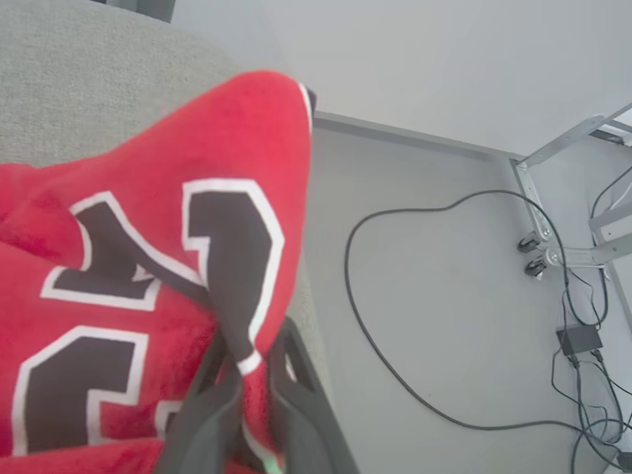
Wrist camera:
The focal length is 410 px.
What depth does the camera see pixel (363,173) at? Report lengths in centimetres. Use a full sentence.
Pixel (363,173) appears at a camera distance of 92.0 cm.
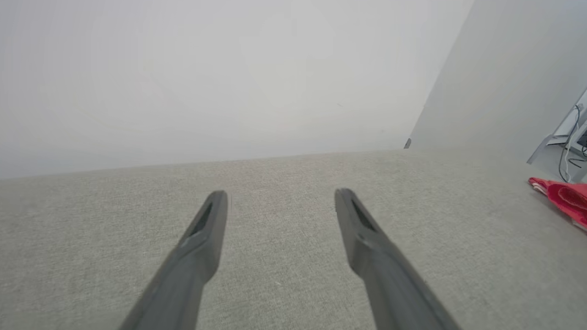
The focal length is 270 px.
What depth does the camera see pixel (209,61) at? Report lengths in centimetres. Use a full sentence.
Pixel (209,61) appears at a camera distance of 40.7 cm.
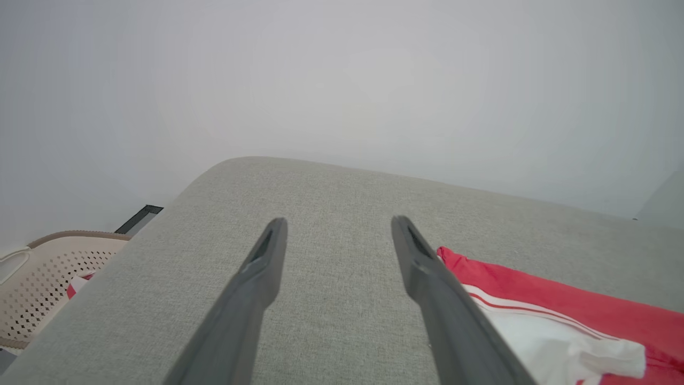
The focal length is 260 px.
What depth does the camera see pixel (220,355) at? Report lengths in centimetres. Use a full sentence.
Pixel (220,355) appears at a camera distance of 5.7 cm.
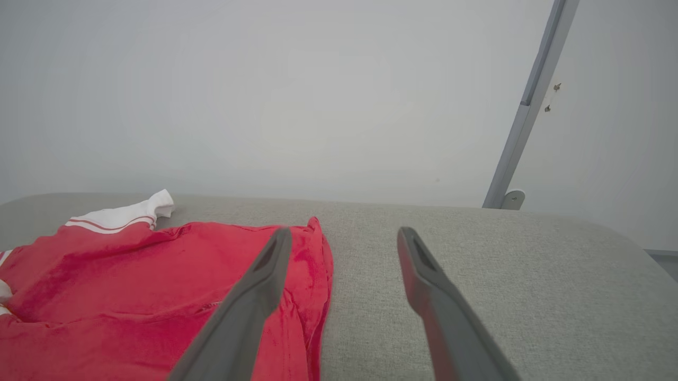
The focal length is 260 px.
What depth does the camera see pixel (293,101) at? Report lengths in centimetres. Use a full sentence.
Pixel (293,101) appears at a camera distance of 47.6 cm.
